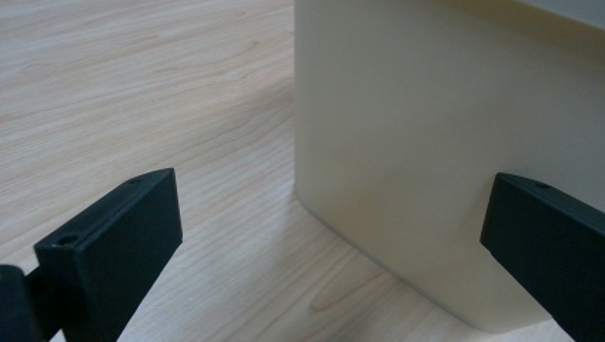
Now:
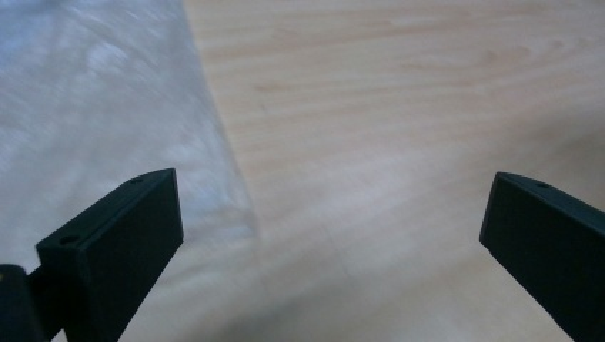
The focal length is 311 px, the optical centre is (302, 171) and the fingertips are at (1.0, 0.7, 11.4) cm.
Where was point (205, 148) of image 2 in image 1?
out of view
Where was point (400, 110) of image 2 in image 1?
[141, 111]
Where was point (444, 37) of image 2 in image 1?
[211, 38]
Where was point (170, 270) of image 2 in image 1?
out of view
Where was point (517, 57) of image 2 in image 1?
[280, 40]
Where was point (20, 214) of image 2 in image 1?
out of view
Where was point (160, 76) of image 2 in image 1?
out of view
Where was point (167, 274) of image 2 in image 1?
out of view
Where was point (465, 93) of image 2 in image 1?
[216, 81]
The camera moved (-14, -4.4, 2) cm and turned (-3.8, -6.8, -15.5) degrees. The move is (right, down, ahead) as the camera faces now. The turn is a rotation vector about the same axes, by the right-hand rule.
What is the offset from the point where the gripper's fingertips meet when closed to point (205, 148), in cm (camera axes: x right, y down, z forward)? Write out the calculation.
Same point in image 1: out of view, so can't triangulate
Estimated depth ~ 17.2 cm
Right of the camera = (x - centre x) * depth / focal length = (205 - 302) * 17.2 / 311 = -5.4 cm
Down from the camera = (y - centre y) * depth / focal length = (148 - 171) * 17.2 / 311 = -1.3 cm
From the fingertips = (right, down, depth) - fingertips = (-5.4, -1.3, 17.2) - (1.0, 0.7, 11.4) = (-6.4, -2.0, 5.8) cm
If I closed now, would that point be between the fingertips? no
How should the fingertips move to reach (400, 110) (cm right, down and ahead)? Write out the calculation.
Same point in image 1: (141, 111)
Lens distortion: small
Corrected for the turn = (141, 111) rotated by (3.8, 6.8, 15.5) degrees = (206, 58)
Parallax in x = 206 - 400 = -194 px
Pixels from centre = 206 - 302 = -96 px
Depth = (focal length * move right - pixels from centre * move ahead) / parallax = (311 * (-14) - (-96) * 2) / (-194) = (-4354 - (-192)) / (-194) = -4162 / (-194) = 21.5 cm
Right of the camera = (x - centre x) * depth / focal length = (400 - 302) * 21.5 / 311 = 6.8 cm
Down from the camera = (y - centre y) * depth / focal length = (110 - 171) * 21.5 / 311 = -4.2 cm
From the fingertips = (right, down, depth) - fingertips = (6.8, -4.2, 21.5) - (1.0, 0.7, 11.4) = (5.8, -4.9, 10.1) cm
If I closed now, would that point be between the fingertips? no
